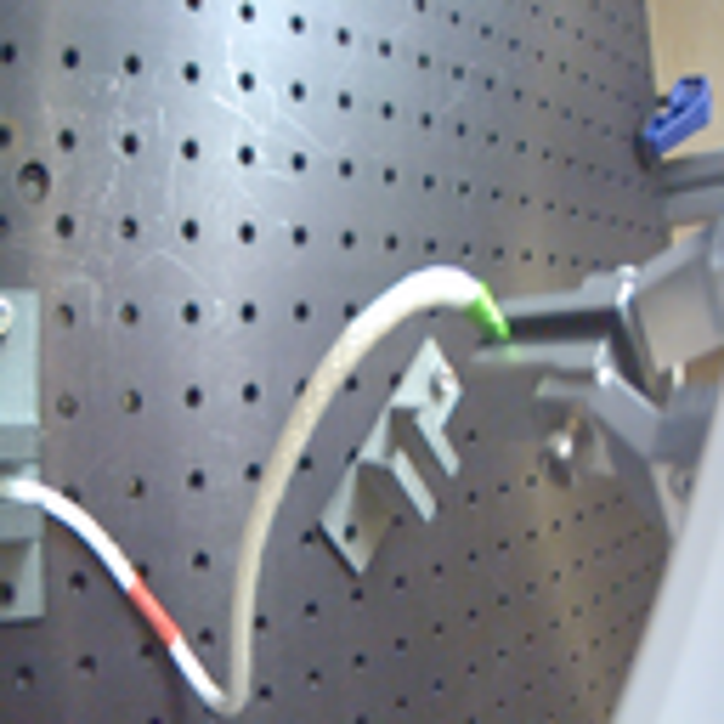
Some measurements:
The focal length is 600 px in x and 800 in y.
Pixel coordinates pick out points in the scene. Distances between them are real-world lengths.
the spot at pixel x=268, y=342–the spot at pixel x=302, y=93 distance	0.087 m
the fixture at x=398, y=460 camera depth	0.245 m
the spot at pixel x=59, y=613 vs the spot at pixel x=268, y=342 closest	The spot at pixel x=59, y=613
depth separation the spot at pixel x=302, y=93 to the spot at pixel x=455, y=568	0.046 m
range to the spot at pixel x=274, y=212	0.243 m
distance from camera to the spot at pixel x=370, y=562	0.271 m
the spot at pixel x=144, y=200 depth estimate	0.211 m
